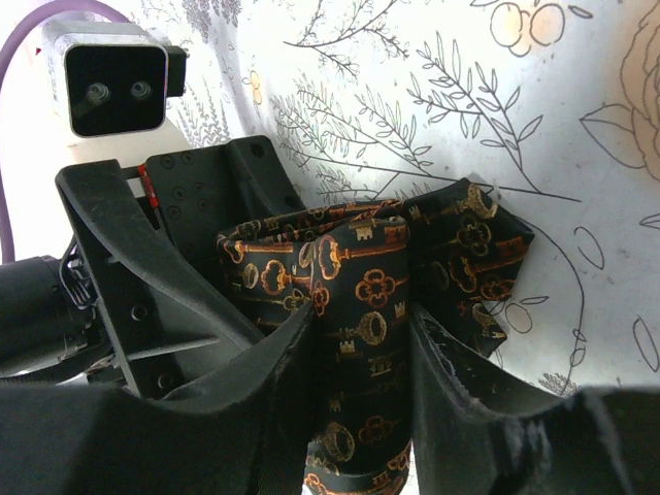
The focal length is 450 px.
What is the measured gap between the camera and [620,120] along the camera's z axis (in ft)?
0.275

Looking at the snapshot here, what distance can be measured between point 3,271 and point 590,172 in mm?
258

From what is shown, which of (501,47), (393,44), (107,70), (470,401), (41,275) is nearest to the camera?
(470,401)

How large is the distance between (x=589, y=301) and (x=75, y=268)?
238 mm

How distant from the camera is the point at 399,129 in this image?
0.467ft

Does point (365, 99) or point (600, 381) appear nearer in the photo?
point (600, 381)

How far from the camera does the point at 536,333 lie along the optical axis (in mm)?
120

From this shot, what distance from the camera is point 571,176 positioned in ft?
0.317

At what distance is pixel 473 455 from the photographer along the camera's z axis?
53 millimetres

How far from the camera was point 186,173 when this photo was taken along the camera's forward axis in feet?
0.674

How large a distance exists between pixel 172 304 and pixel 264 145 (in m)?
0.093

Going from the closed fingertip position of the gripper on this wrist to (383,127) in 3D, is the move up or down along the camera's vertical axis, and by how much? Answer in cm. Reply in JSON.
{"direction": "up", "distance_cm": 6.1}

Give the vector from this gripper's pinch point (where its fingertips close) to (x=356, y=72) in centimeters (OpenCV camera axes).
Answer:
(-0.2, -8.0, 0.3)

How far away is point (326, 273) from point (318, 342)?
0.065 ft

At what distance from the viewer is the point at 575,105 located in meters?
0.091

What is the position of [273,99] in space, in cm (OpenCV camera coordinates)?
(-2.6, -6.9, 21.2)

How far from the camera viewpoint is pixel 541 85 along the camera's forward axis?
9.6 centimetres

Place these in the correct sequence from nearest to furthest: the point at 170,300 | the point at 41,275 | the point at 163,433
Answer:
the point at 163,433, the point at 170,300, the point at 41,275

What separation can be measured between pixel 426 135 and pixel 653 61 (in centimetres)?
6.4

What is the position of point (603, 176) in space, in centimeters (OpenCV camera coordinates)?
(5.8, -1.5, 9.0)

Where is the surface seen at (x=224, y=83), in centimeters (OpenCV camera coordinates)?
(-6.0, -9.4, 26.1)

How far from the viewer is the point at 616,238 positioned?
9.2 cm

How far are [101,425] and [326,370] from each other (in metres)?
0.092

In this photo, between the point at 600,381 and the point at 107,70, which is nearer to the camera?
the point at 600,381

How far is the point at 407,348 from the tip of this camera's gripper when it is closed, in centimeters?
3.0

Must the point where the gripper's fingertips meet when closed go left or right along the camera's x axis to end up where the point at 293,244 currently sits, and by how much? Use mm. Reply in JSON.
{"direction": "left", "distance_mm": 22}

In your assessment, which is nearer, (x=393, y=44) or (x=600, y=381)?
(x=600, y=381)
